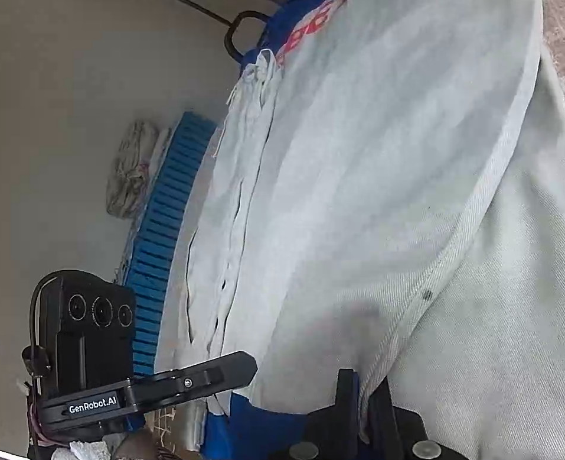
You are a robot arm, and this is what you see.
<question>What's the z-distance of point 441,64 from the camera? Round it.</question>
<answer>19 cm</answer>
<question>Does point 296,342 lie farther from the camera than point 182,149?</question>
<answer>No</answer>
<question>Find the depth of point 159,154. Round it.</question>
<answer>225 cm</answer>
